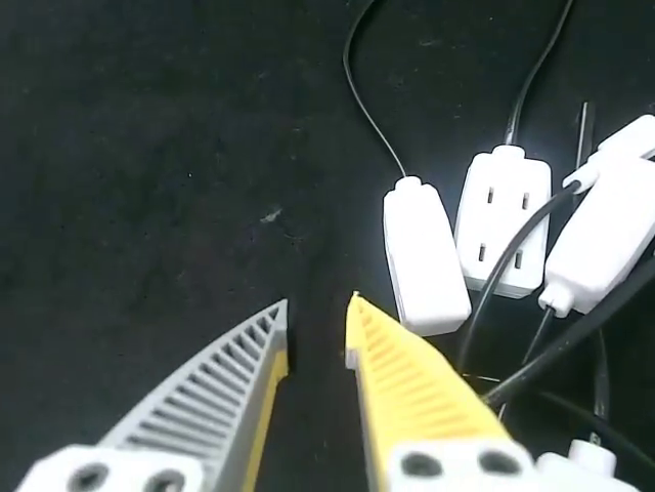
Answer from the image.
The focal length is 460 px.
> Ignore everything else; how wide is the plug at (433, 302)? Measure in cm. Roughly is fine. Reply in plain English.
The plug at (433, 302) measures 2 centimetres across.
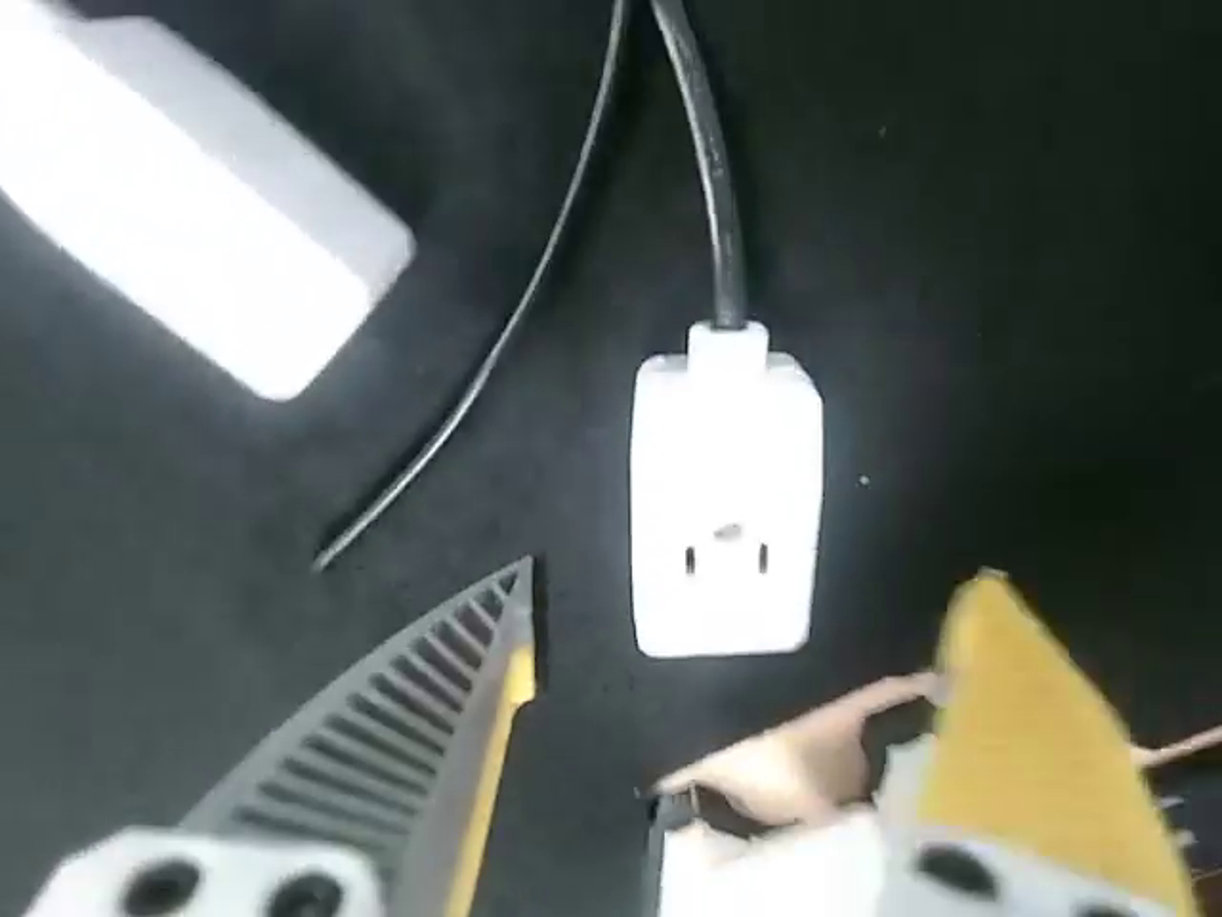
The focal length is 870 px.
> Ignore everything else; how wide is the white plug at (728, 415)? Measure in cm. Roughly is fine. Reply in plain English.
The white plug at (728, 415) measures 3 centimetres across.
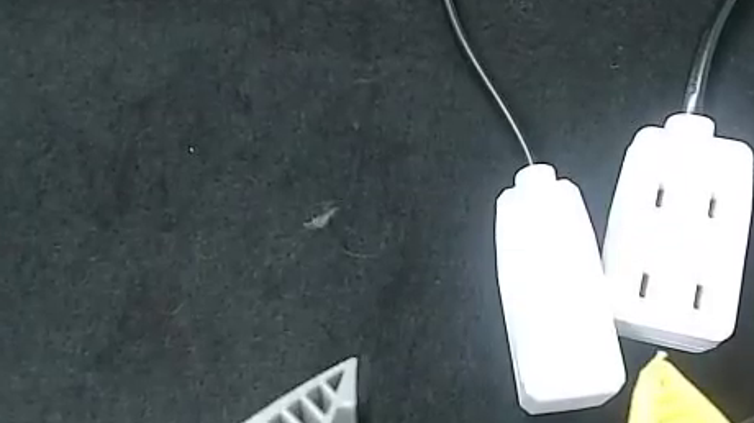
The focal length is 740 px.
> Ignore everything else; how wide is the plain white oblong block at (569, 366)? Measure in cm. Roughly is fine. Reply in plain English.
The plain white oblong block at (569, 366) measures 2 centimetres across.
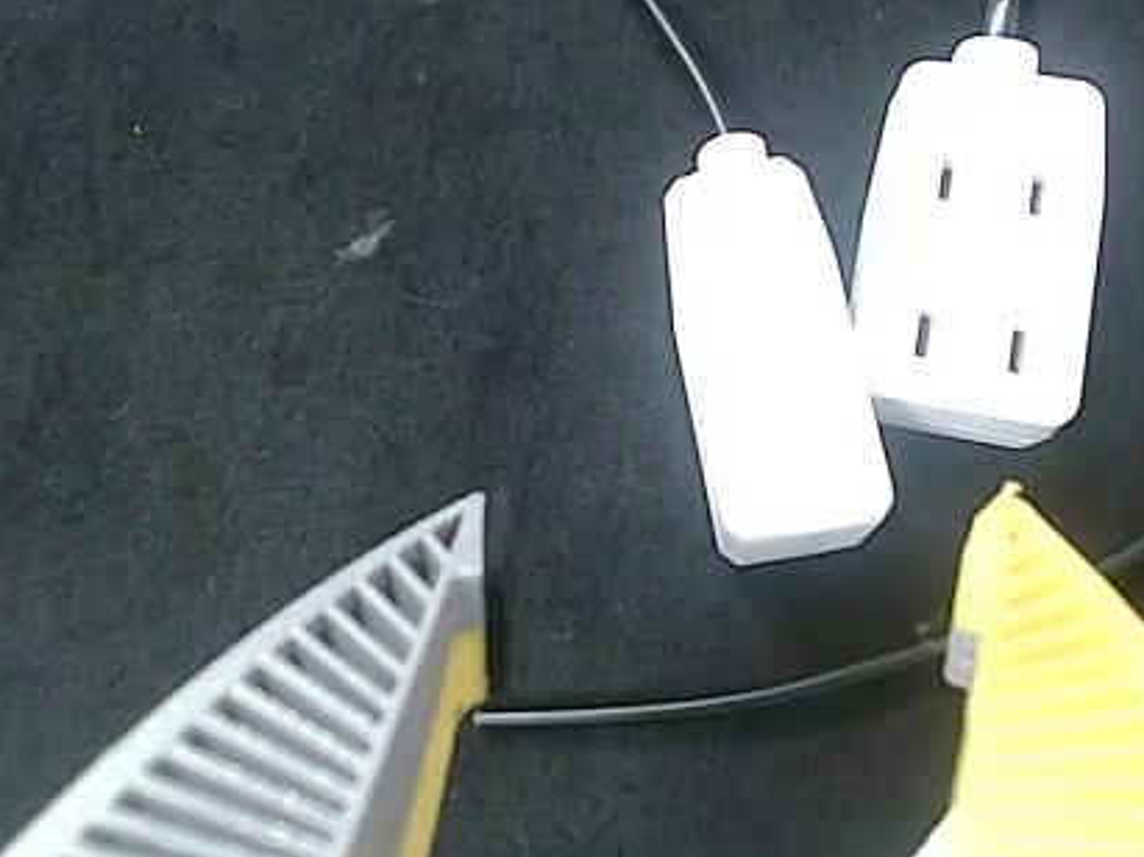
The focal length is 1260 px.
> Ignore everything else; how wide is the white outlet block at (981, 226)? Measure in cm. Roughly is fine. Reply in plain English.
The white outlet block at (981, 226) measures 3 centimetres across.
